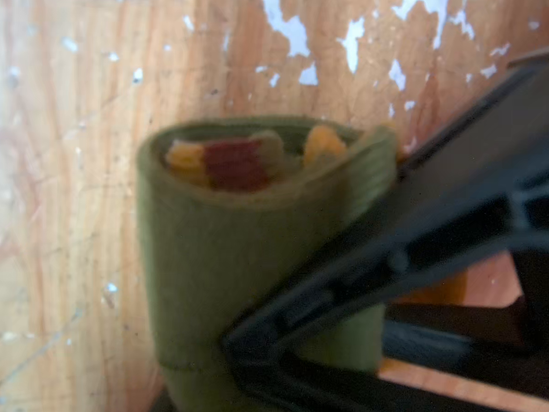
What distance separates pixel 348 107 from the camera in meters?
0.100

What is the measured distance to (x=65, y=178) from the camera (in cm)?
7.0

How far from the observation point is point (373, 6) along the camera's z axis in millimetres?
93

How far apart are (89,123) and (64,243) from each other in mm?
28

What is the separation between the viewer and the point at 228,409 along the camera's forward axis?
72mm

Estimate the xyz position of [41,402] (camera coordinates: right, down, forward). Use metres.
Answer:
(-0.062, 0.049, 0.084)

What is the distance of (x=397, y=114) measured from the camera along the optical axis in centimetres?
11.0

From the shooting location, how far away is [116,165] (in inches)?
2.92

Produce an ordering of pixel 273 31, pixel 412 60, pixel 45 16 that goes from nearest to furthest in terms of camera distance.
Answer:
pixel 45 16, pixel 273 31, pixel 412 60

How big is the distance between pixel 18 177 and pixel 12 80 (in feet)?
0.063

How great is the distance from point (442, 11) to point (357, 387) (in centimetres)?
11.5

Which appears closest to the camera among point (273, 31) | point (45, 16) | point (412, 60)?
point (45, 16)

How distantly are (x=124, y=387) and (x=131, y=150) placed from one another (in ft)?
0.217

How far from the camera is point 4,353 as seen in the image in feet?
0.249

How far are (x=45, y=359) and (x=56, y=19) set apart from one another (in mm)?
77

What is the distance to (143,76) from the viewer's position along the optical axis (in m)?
0.071

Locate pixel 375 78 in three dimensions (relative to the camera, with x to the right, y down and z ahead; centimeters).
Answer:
(3.4, -4.0, 10.1)

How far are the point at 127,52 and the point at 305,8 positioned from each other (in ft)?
0.161

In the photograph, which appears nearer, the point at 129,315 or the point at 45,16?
the point at 45,16

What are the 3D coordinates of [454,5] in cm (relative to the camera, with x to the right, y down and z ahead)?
(6.4, -6.7, 10.7)

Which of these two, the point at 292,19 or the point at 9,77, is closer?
the point at 9,77

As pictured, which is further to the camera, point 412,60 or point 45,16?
point 412,60

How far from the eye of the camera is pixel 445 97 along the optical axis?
0.119 m
